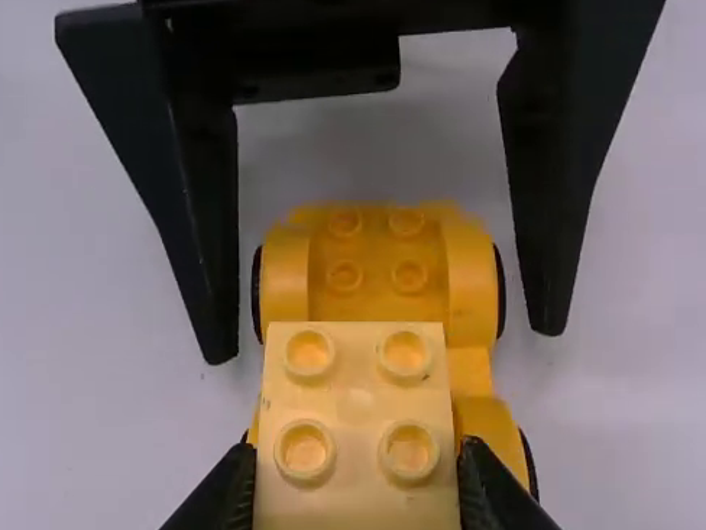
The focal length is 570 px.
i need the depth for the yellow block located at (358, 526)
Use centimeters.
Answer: The yellow block located at (358, 526) sits about 8.3 centimeters away.
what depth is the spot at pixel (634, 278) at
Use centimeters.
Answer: 16.3 centimeters.
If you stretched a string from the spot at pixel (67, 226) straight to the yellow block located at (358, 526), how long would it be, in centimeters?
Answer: Around 14.2 centimeters, point to point.
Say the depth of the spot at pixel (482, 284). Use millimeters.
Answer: That's 129 millimeters.
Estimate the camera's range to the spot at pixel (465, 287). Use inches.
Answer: About 5.1 inches from the camera.
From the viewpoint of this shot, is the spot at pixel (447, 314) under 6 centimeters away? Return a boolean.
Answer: False
